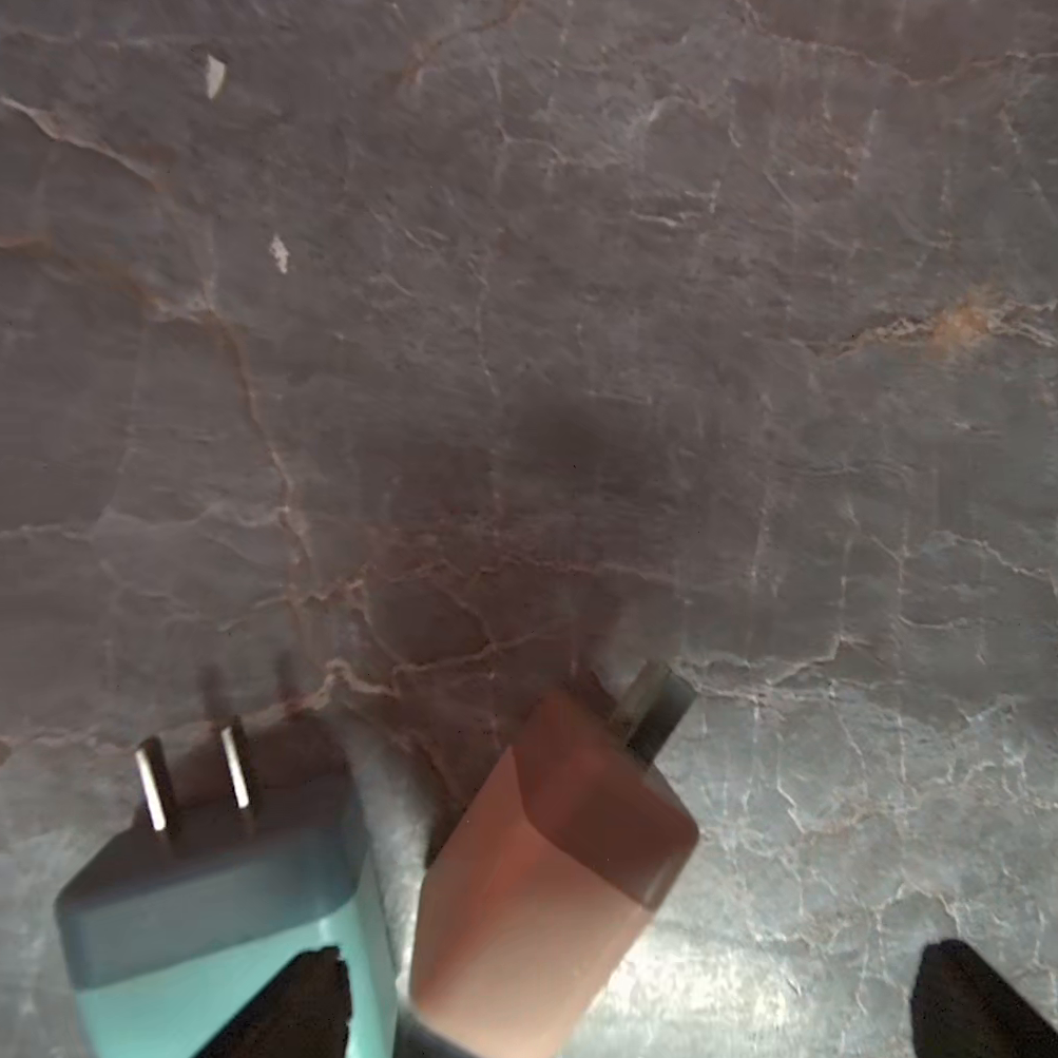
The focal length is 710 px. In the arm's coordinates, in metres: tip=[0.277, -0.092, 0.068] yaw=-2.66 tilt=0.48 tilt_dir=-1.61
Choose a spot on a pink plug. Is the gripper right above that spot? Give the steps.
Pink plug: at (552, 881)
Going straight down, the gripper lands at: (607, 923)
Offset right in the picture ≈ -0.008 m
Offset up in the picture ≈ 0.006 m
Picture right, in the arm's axes = (cos(yaw), sin(yaw)) = (cos(-2.66), sin(-2.66)) = (-0.886, -0.463)
Picture up, in the arm's axes = (-sin(yaw), cos(yaw)) = (0.463, -0.886)
Move = offset right * picture right + offset up * picture up = -0.008 * (-0.886, -0.463) + 0.006 * (0.463, -0.886) = (0.010, -0.002) m
Target = tip + move = (0.277, -0.092) + (0.010, -0.002) = (0.287, -0.094) m
Length of the move = sqrt(0.010^2 + (-0.002)^2) = 0.010 m
Lined up (within 0.02 m)? 0.010 < 0.02, so yes
